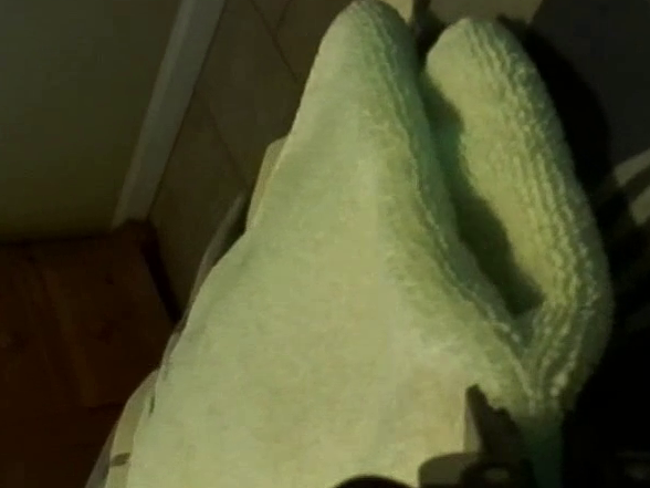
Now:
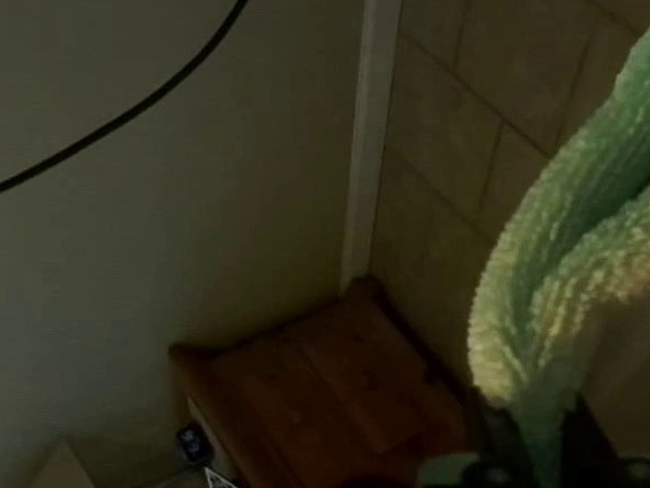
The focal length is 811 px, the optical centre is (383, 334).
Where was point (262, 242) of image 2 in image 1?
[27, 144]
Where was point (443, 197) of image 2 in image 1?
[233, 164]
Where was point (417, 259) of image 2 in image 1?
[193, 219]
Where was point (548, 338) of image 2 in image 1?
moved
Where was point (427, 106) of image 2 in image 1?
[241, 64]
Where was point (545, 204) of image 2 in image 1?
moved
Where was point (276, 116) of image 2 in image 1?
[76, 12]
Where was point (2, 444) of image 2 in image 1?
out of view
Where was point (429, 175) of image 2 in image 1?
[226, 136]
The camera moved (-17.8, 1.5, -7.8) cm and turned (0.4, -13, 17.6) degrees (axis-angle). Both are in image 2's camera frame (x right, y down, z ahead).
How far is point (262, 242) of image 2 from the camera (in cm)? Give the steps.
Match in image 1: (27, 144)
Lens distortion: small
Without the rotation = (27, 144) rotated by (-0.4, 13, -17.6) degrees = (192, 245)
Disparity in x = 192 - 262 = -70 px
Pixels from centre = 192 - 383 = -191 px
Depth = (focal length * move right - pixels from centre * move ahead) / disparity = (811 * (-17.8) - (-191) * (-7.8)) / (-70) = (-14435.8 - 1489.8) / (-70) = -15925.6 / (-70) = 227.5 cm
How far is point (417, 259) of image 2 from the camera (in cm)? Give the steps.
Match in image 1: (193, 219)
Lens distortion: small
Without the rotation = (193, 219) rotated by (-0.4, 13, -17.6) degrees = (354, 261)
Disparity in x = 354 - 417 = -63 px
Pixels from centre = 354 - 383 = -29 px
Depth = (focal length * move right - pixels from centre * move ahead) / disparity = (811 * (-17.8) - (-29) * (-7.8)) / (-63) = (-14435.8 - 226.2) / (-63) = -14662 / (-63) = 232.7 cm
